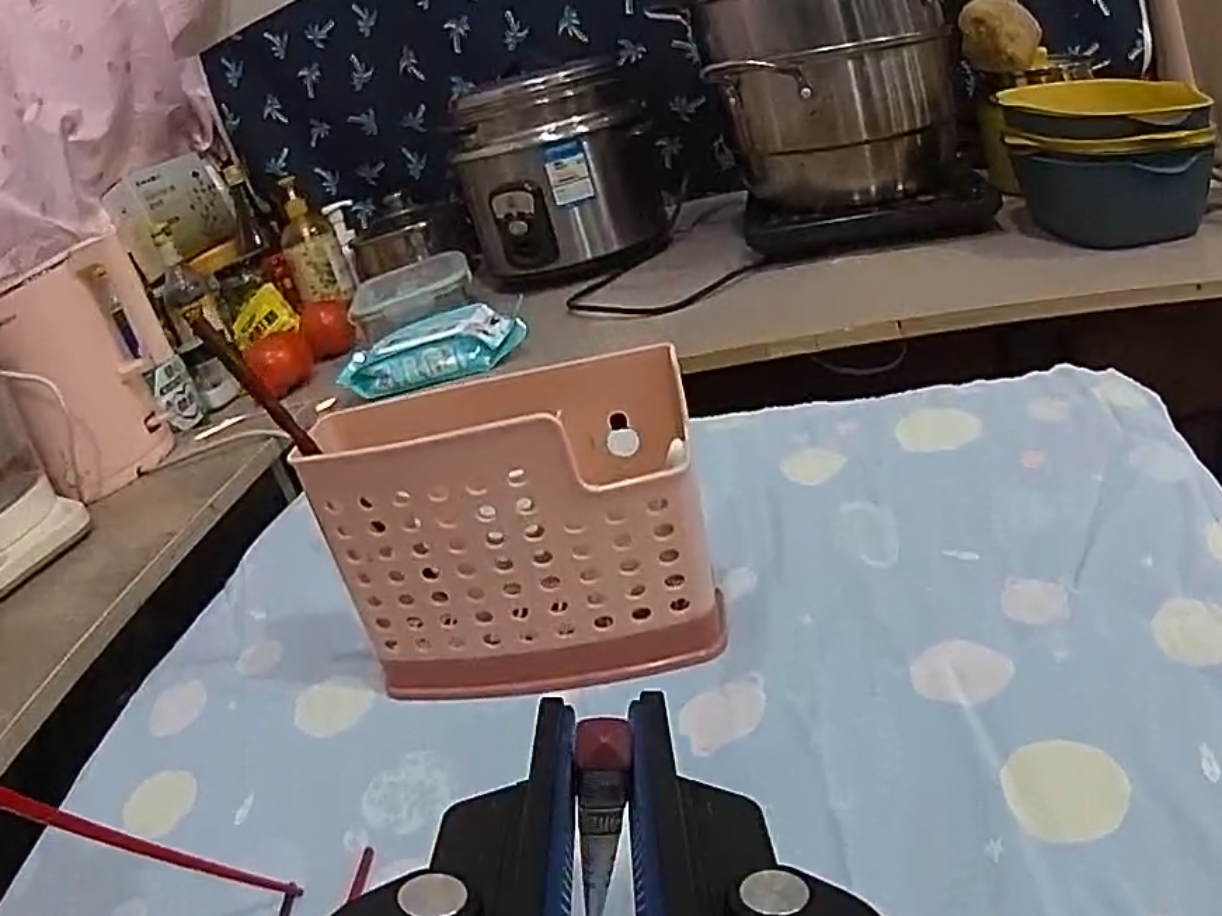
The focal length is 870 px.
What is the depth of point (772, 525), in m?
0.515
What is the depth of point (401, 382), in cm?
85.2
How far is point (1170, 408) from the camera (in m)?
0.784
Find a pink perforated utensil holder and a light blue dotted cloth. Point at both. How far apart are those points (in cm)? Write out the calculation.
Pink perforated utensil holder: at (517, 539), depth ≈ 40.0 cm
Light blue dotted cloth: at (1023, 685), depth ≈ 35.0 cm
Gap across the image ≈ 23.5 cm
Depth gap = 40.0 − 35.0 = 5.0 cm
Straight-line distance = √(gap across the image² + depth gap²) = √(23.5² + 5.0²) = 24.0 cm
